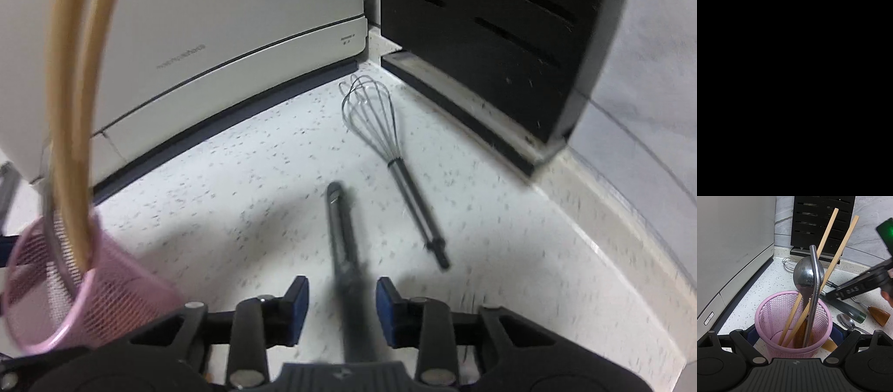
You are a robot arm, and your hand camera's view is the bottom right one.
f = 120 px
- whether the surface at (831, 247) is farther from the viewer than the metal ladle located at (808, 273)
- Yes
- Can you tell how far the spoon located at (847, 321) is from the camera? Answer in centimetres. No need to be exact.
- Around 24 centimetres.
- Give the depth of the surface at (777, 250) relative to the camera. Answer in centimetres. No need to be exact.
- Estimated at 42 centimetres.
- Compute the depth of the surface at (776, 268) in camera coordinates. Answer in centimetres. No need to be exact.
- Around 39 centimetres.
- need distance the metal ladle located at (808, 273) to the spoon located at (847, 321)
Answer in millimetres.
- 163 millimetres
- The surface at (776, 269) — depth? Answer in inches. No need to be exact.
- That's 15 inches.
